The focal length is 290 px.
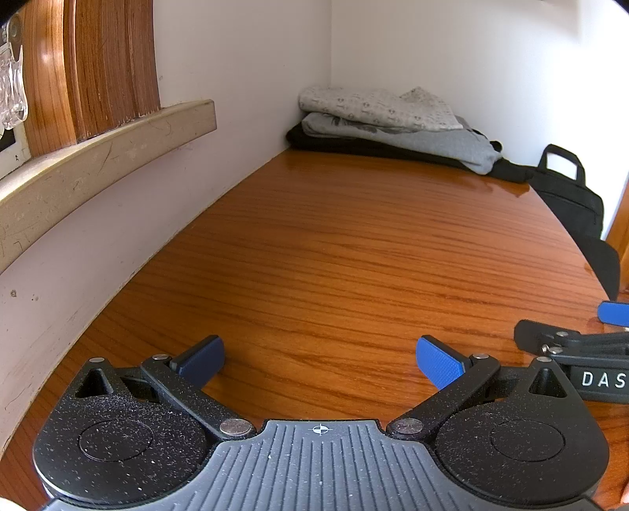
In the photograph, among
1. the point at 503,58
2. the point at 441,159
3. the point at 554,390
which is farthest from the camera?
the point at 503,58

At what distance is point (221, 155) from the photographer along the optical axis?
293 mm

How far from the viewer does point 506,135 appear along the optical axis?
23.52 inches

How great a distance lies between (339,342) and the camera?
0.531 feet

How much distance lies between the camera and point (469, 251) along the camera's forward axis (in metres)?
0.234

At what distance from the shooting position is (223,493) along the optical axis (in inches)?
1.58

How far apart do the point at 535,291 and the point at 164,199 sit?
31.9cm

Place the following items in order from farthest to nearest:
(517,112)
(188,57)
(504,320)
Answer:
(517,112) > (188,57) > (504,320)

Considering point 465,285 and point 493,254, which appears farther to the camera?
point 493,254

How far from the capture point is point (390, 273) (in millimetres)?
209

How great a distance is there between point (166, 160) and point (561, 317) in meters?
0.344

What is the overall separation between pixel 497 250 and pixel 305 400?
215mm

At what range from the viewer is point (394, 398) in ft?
0.438

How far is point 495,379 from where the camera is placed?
8.1cm

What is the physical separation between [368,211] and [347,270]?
0.098 metres

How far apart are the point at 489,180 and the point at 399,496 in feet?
1.504

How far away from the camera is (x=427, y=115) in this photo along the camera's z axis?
42.8 cm

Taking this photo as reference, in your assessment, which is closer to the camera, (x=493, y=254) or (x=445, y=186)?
(x=493, y=254)

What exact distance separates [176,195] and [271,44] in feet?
0.897

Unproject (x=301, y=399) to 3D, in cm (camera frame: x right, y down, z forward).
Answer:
(-0.9, 6.3, 13.3)

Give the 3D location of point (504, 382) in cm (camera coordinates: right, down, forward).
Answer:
(6.1, 3.8, 8.0)

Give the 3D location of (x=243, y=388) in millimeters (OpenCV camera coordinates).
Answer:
(-39, 60, 137)

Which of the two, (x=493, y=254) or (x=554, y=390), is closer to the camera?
(x=554, y=390)
